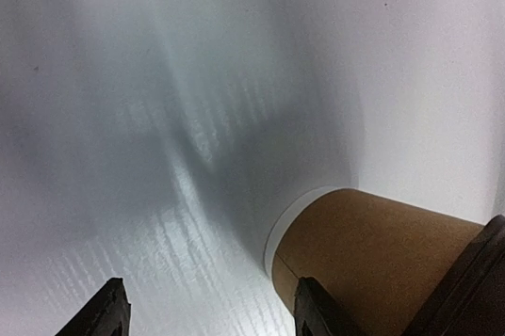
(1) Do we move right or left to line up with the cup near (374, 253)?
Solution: Looks like right.
